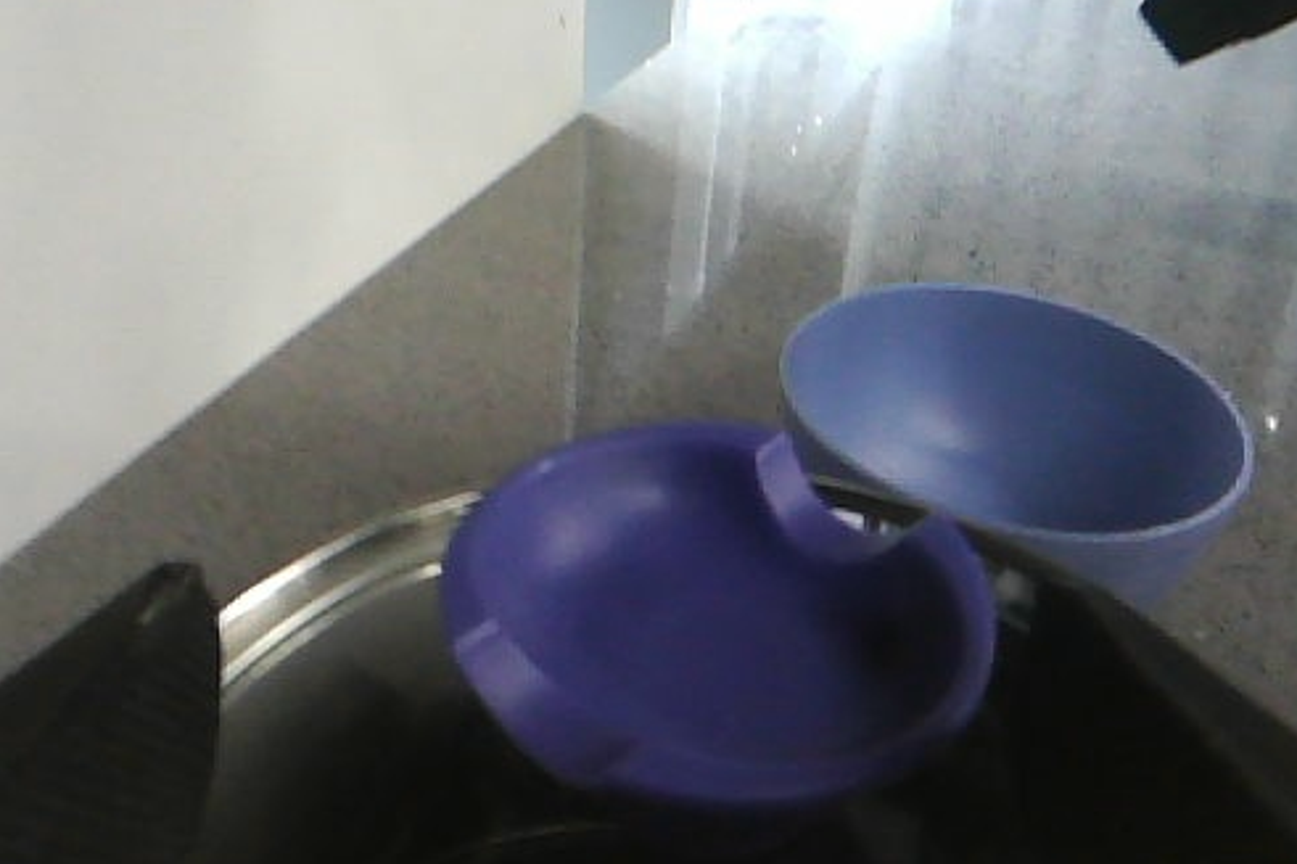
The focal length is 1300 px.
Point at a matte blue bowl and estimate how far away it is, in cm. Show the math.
Pixel: (672, 624)
Opposite edges: (447, 616), (991, 616)
Size in the image = 991 - 447 = 544 px
True size ≈ 6.0 cm
Distance from the camera = focal length × true size / size in the image = 1300 × 6.0 / 544 = 14.3 cm
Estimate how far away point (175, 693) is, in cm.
9.7
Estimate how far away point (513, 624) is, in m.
0.145
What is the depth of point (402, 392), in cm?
50.4
